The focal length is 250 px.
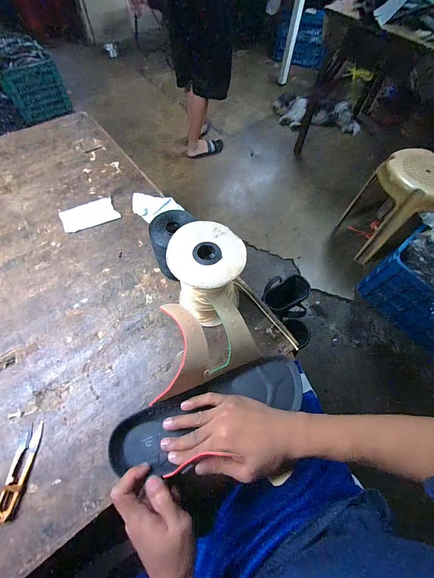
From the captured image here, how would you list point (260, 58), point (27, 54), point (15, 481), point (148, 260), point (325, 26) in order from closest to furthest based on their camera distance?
1. point (15, 481)
2. point (148, 260)
3. point (325, 26)
4. point (27, 54)
5. point (260, 58)

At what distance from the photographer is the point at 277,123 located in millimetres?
1873

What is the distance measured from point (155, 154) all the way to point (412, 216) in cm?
154.4

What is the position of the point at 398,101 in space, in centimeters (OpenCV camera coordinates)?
(86.2, -89.1, 120.5)

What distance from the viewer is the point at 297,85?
2151 millimetres

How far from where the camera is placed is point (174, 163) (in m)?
1.663

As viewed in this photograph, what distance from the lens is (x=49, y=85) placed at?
65.57 inches

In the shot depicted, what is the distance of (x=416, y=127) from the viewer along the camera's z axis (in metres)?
1.190

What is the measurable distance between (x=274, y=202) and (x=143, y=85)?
57.91 inches

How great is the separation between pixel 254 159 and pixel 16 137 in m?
1.427

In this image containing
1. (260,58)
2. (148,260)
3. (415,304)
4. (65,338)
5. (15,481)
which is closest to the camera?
(15,481)

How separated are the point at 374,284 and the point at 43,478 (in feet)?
4.248

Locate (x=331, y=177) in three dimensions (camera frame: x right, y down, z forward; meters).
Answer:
(0.701, -0.688, 1.558)

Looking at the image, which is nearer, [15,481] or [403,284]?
[15,481]

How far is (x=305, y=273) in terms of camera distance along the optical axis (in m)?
1.310

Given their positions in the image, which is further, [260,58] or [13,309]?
[260,58]

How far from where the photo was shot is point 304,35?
205.7 centimetres

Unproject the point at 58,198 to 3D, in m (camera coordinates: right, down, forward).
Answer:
(-0.347, -0.199, 0.556)

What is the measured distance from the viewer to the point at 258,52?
6.308ft

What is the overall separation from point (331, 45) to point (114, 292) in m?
1.606

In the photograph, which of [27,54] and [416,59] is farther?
[27,54]

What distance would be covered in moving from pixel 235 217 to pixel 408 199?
0.818m

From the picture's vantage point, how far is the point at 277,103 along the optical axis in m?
1.944
